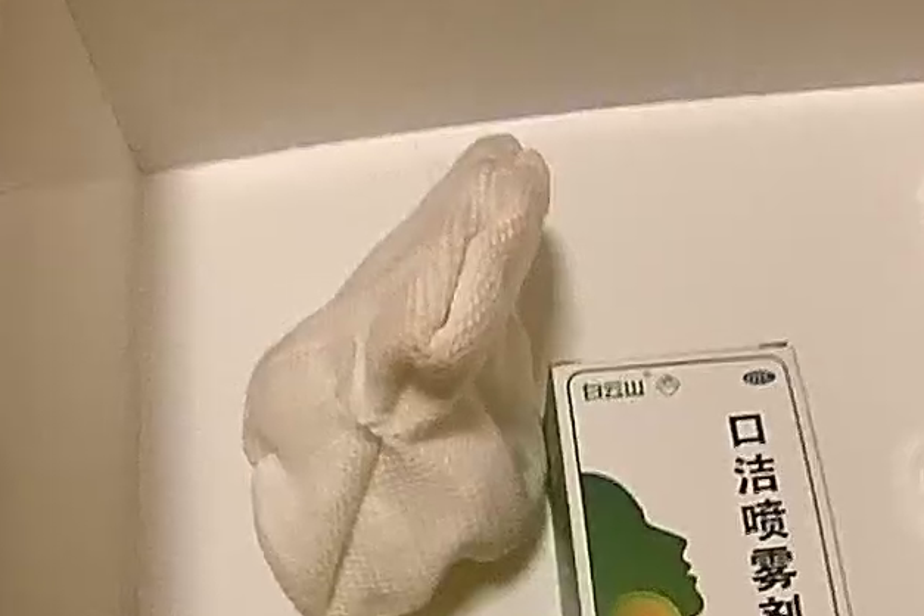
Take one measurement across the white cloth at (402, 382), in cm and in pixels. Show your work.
Physical size ~ 6.2 cm
Opposite edges: (251, 380), (544, 385)
Size in the image = sqrt((544 - 251)**2 + (385 - 380)**2) = 293 px
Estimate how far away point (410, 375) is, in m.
0.200
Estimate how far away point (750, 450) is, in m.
0.219
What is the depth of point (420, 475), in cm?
21.0
